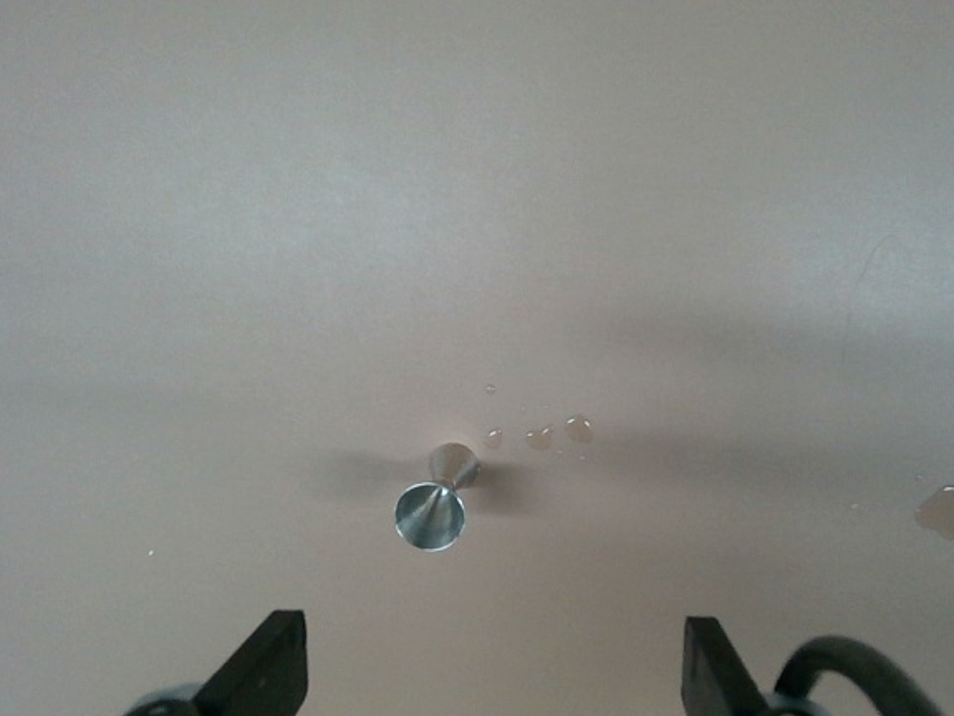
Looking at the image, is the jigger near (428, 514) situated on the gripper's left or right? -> left
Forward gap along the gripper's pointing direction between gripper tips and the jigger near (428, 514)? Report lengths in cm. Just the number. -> 27.0
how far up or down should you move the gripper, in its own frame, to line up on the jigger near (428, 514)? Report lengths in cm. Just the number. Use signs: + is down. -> 3.6
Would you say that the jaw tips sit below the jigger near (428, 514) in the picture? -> yes
